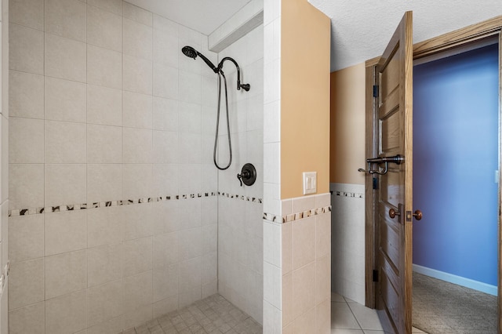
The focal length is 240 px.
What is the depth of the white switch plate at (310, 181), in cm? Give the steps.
Opposite edges: (309, 171), (309, 194)
Actual size ~ 13.4 cm
Size in pixels = 194 - 171 = 23 px
Distance = focal length * actual size / size in pixels = 240 * 13.4 / 23 = 139.8 cm
